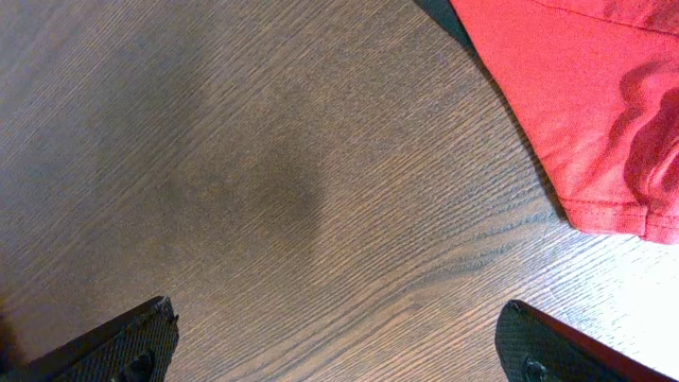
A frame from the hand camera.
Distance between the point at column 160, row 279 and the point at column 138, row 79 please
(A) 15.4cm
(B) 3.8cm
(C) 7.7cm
(A)
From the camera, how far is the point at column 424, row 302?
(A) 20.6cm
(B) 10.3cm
(A)
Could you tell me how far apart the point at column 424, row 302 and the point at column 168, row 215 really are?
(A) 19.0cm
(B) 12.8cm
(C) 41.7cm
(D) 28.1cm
(A)
